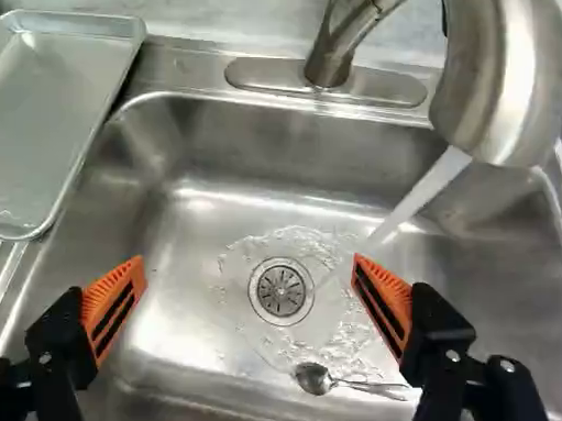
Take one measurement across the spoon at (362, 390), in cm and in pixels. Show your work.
Actual size ≈ 16.7 cm
Edges: (295, 374), (406, 401)
Apparent size = √((406 − 295)² + (401 − 374)²) = 114 px
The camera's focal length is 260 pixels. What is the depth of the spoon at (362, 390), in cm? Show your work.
Distance from the camera = focal length × actual size / apparent size = 260 × 16.7 / 114 = 38.1 cm
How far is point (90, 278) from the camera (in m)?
0.325
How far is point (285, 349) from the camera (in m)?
0.422
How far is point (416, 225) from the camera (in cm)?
45.5
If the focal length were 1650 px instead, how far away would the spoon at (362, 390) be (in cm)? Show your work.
Distance from the camera = focal length × actual size / apparent size = 1650 × 16.7 / 114 = 241.7 cm
